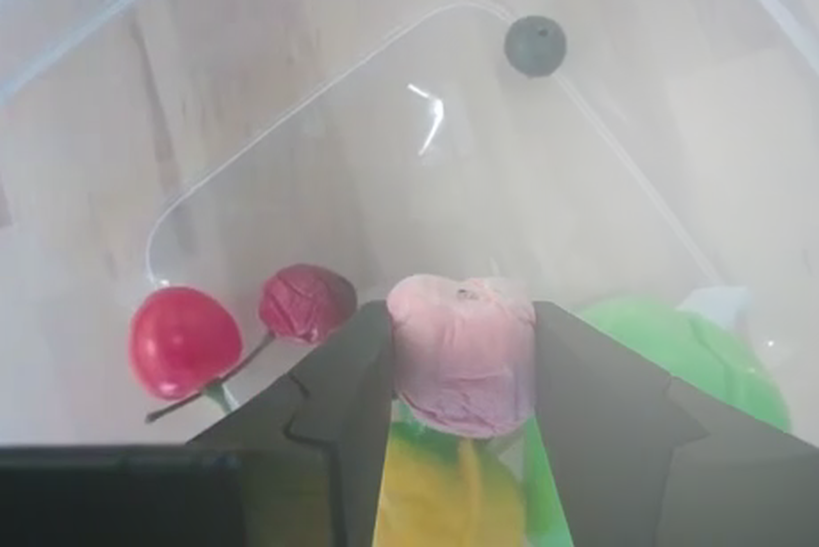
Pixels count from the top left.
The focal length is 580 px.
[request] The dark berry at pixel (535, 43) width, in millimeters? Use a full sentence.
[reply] From the image, the width of the dark berry at pixel (535, 43) is estimated at 15 mm.
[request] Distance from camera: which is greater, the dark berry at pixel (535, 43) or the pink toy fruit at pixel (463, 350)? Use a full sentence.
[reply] Depth comparison of the dark berry at pixel (535, 43) and the pink toy fruit at pixel (463, 350): the farther is the dark berry.
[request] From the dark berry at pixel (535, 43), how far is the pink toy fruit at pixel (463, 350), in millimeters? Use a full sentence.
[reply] The 3D distance between the dark berry at pixel (535, 43) and the pink toy fruit at pixel (463, 350) comes to 84 mm.
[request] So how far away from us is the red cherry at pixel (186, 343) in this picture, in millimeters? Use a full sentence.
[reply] From the viewpoint of this photo, the red cherry at pixel (186, 343) is 132 mm away.
